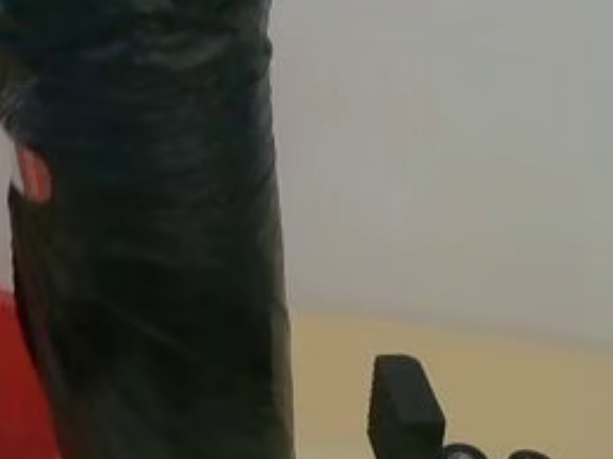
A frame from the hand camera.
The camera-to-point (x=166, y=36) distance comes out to 13.2 cm.
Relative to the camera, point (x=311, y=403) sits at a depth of 43.3 cm.
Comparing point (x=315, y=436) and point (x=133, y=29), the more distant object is point (x=315, y=436).
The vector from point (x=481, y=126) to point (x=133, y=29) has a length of 31.6 cm.
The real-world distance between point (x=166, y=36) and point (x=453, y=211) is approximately 32.9 cm.
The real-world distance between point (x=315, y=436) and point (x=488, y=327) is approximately 9.8 cm.
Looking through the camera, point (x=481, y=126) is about 43.0 cm away.
